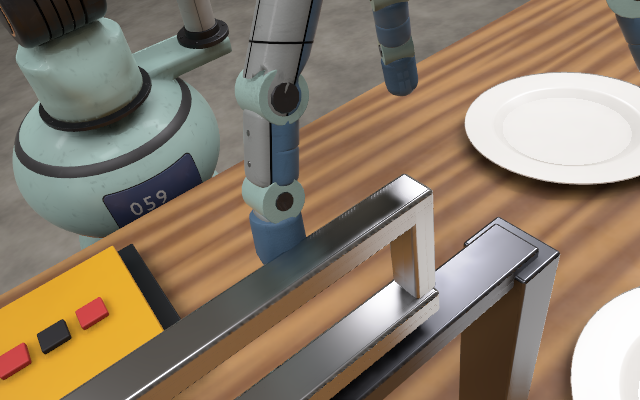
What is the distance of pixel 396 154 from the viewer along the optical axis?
69.6 centimetres

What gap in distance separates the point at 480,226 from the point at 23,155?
0.662 m

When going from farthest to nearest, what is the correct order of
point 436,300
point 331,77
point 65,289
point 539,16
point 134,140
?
point 331,77, point 539,16, point 134,140, point 65,289, point 436,300

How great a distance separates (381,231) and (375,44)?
2.889 meters

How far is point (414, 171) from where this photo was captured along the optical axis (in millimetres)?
662

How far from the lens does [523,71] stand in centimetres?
80.0

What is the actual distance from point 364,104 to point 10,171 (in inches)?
94.20

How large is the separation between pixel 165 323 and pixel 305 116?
1989 millimetres

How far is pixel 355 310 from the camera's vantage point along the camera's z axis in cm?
21.4

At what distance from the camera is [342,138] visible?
748 millimetres

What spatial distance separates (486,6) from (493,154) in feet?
9.031

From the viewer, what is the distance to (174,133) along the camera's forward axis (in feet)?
2.478

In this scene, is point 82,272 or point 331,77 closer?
point 82,272

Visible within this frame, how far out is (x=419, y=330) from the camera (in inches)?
8.95

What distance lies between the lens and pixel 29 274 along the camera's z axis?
1.918 meters

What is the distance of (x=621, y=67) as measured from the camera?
76.0cm

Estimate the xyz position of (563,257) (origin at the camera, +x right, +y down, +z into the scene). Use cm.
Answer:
(25.6, 6.0, 51.7)

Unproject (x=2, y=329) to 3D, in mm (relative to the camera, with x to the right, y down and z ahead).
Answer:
(-334, 136, 517)

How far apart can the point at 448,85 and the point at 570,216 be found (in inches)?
13.12

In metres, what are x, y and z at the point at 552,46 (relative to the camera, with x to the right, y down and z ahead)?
(0.399, -0.263, 0.843)

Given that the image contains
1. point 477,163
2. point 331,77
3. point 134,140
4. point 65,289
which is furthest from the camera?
point 331,77

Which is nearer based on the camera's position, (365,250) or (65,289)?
(365,250)

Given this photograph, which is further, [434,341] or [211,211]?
[211,211]
